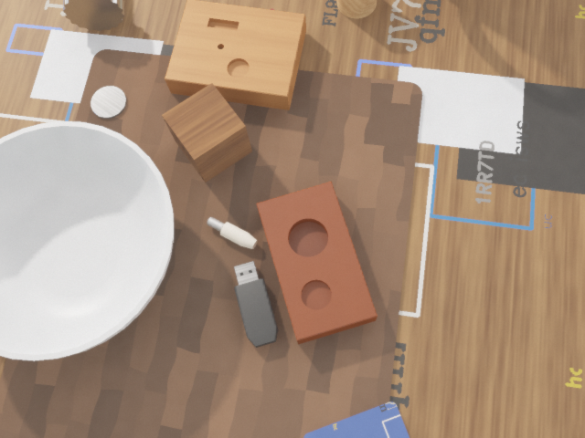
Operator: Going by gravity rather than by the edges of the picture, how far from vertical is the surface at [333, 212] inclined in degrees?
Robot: Around 90 deg.
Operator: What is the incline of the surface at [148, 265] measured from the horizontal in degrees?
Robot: Around 43 deg.
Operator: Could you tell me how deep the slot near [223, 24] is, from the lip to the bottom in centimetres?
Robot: Around 0.4 cm.
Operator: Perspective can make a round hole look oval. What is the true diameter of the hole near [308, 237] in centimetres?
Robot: Around 2.3 cm.
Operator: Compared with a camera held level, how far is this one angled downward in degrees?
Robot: Around 71 deg.
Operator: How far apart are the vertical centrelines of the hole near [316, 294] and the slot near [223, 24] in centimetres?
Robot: Around 18.6 cm.
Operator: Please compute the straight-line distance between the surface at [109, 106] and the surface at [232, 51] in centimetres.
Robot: Around 8.8 cm.
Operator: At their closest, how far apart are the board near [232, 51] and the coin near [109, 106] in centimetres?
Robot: Around 2.9 cm.
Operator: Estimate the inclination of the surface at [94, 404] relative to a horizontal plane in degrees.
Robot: Around 0 deg.
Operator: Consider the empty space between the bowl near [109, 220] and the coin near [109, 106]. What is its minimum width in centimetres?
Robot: Around 3.8 cm.
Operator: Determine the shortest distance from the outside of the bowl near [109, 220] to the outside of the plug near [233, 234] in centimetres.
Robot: Around 2.7 cm.
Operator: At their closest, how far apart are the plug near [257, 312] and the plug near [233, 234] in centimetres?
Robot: Around 0.8 cm.
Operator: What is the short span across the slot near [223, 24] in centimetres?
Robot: Around 0.7 cm.
